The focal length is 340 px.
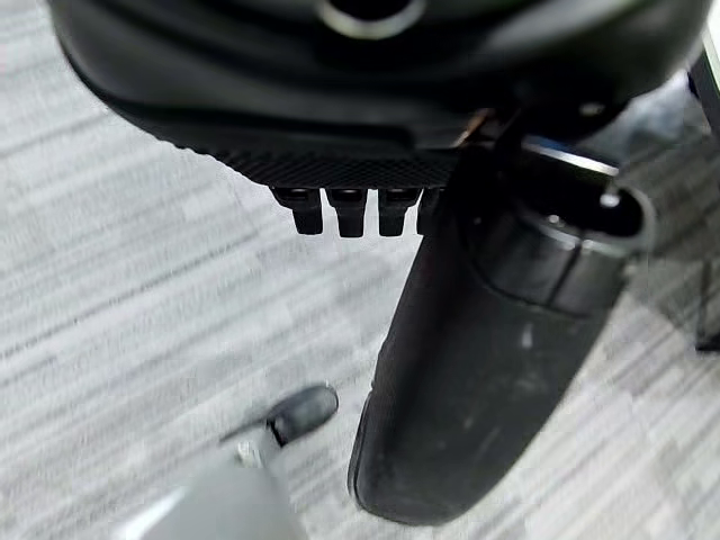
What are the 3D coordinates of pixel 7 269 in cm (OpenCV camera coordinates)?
(-57.5, -2.6, 52.4)

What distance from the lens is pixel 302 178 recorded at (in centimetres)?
8.2

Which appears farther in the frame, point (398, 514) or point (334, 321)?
point (334, 321)

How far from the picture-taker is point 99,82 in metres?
0.049

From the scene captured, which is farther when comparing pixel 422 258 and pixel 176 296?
pixel 176 296

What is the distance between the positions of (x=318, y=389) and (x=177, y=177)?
0.445m

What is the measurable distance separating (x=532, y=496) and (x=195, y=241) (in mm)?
778

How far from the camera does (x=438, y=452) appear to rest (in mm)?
67

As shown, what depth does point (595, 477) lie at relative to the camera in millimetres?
697

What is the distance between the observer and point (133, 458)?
523 mm

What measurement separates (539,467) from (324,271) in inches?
22.15

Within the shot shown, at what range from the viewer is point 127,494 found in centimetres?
51.5

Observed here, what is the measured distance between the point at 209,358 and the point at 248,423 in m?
0.124

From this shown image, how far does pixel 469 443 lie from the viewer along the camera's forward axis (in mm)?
64

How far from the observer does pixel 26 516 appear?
1.592ft

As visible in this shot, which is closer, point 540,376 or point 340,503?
point 540,376

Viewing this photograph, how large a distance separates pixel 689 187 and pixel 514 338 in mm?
1218

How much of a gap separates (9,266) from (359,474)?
0.726 metres

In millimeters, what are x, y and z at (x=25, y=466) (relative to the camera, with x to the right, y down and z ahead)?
(-519, 265, 494)

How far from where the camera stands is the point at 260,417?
1.856ft

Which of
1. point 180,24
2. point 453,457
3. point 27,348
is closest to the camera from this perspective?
point 180,24

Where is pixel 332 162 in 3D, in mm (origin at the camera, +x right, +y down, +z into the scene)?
(-9, -26, 71)

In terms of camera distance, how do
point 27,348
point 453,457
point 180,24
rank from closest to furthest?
point 180,24, point 453,457, point 27,348
